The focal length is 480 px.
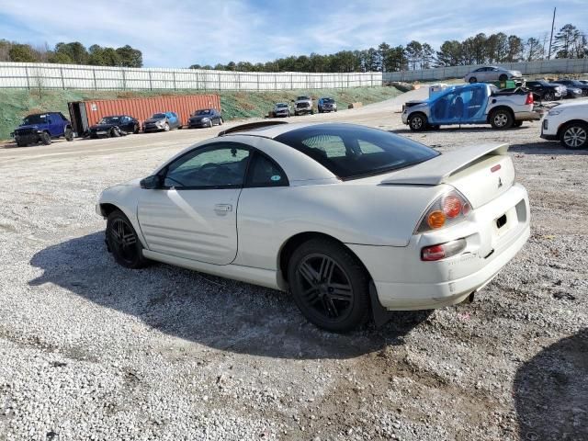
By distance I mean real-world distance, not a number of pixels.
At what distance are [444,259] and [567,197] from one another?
5287mm

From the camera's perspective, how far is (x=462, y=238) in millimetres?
2953

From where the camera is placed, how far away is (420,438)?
7.84 feet

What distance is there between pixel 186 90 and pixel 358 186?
5578 centimetres

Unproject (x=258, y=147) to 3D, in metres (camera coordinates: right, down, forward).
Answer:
(-0.28, -0.58, 3.83)

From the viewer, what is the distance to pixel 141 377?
3070mm

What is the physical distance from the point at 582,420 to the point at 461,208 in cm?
130

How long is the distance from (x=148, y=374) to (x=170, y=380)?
18 centimetres

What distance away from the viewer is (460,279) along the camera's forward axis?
295cm

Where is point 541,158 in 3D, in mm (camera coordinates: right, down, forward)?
(5421, -1358, 10547)

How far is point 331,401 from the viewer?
275 centimetres

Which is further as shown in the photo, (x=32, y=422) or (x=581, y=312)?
(x=581, y=312)

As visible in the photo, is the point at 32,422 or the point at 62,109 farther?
the point at 62,109

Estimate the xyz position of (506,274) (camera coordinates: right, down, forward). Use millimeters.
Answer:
(1896, 479, 4293)

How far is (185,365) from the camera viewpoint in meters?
3.20

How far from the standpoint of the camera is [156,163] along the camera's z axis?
13906mm

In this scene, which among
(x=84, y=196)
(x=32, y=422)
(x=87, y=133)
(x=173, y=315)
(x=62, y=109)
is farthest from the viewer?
(x=62, y=109)

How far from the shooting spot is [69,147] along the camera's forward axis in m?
23.9

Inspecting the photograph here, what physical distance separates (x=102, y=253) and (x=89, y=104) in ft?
104

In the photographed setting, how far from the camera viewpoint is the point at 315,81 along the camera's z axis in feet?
230

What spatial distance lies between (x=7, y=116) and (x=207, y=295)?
127ft

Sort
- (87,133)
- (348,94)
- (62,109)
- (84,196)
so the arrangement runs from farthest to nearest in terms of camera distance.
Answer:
(348,94)
(62,109)
(87,133)
(84,196)
